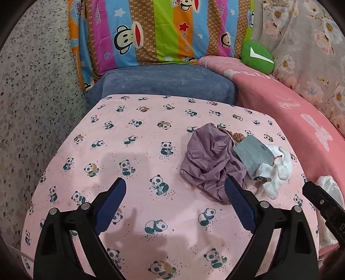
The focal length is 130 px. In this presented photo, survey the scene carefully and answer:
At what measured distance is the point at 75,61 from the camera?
45.3cm

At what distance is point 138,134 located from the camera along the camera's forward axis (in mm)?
294

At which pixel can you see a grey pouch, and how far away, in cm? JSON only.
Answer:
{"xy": [253, 154], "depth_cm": 20.2}

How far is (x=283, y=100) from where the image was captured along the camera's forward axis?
451 millimetres

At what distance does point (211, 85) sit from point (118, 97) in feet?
1.498

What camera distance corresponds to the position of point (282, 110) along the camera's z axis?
41.1 cm

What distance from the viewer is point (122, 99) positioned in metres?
0.415

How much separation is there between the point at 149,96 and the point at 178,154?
267 mm

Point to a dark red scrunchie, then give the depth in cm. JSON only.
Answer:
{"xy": [238, 136], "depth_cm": 29.2}

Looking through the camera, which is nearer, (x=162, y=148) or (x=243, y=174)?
(x=243, y=174)

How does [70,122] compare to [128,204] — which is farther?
[70,122]

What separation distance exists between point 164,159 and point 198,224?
5.28 inches

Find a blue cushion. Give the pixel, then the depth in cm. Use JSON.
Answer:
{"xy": [164, 84], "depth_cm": 53.2}

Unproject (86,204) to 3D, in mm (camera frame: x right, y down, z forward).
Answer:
(-58, 41, 64)

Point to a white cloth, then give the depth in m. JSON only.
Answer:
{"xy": [277, 172], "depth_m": 0.166}

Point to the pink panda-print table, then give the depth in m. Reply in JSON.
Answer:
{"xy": [134, 155], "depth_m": 0.252}

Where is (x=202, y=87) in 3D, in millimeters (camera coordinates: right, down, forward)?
(130, -263, 606)

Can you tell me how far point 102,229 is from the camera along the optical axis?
6.1 cm

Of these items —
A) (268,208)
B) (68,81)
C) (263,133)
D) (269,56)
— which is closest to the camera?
(268,208)

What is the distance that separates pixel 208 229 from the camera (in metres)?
0.162

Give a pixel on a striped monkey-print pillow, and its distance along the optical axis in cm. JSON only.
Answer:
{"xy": [155, 32], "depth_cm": 59.3}

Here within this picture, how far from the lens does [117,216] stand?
16.6 centimetres

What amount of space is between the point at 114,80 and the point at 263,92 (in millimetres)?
714
